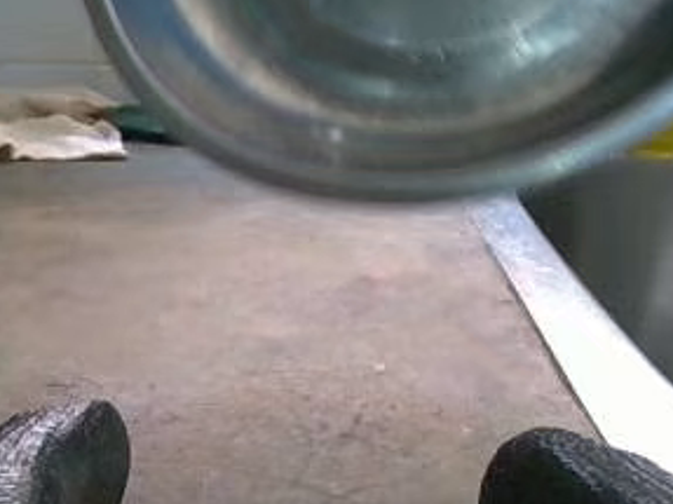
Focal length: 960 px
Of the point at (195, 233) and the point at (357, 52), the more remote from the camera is the point at (195, 233).
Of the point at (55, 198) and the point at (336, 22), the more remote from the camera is the point at (55, 198).
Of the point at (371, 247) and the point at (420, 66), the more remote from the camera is the point at (371, 247).
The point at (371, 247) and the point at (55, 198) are 6 inches apart.
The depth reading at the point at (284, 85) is 9 inches.
